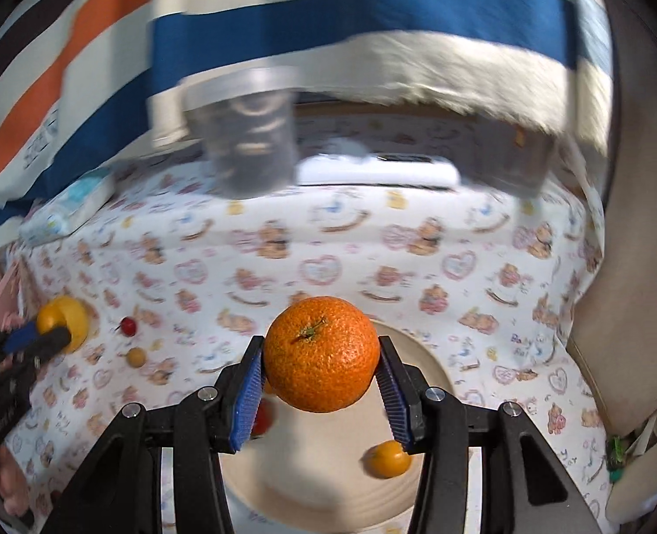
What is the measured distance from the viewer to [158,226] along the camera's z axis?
0.220m

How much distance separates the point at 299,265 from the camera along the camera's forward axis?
238mm

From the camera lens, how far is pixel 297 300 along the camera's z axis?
0.851 ft

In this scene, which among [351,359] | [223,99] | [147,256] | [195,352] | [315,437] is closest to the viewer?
[351,359]

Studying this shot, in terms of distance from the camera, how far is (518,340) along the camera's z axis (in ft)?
0.767

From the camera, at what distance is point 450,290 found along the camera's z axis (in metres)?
0.249

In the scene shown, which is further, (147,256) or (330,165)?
(147,256)

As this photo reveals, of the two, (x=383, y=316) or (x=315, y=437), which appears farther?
(x=383, y=316)

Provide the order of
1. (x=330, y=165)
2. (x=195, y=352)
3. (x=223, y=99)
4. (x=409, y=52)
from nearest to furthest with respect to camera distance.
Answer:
(x=409, y=52) < (x=223, y=99) < (x=330, y=165) < (x=195, y=352)

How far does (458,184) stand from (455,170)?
0.018m

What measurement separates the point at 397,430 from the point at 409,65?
19.7cm

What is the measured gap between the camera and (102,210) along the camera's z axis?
273 mm

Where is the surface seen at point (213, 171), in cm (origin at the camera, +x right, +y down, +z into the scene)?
(-10.4, -8.8, 21.9)

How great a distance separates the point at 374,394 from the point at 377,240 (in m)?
0.132

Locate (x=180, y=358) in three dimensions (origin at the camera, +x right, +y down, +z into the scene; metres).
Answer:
(-0.164, 0.101, 0.254)

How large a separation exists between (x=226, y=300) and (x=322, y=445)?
170 mm

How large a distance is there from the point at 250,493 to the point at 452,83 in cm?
30.6

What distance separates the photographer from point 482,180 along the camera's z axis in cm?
22.2

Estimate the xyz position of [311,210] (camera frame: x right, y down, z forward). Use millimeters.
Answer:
(-14, -45, 212)

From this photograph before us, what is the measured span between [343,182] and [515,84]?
0.518 feet

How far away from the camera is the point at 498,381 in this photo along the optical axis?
0.214 metres

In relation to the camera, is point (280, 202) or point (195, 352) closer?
point (280, 202)

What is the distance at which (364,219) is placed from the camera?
0.698 feet
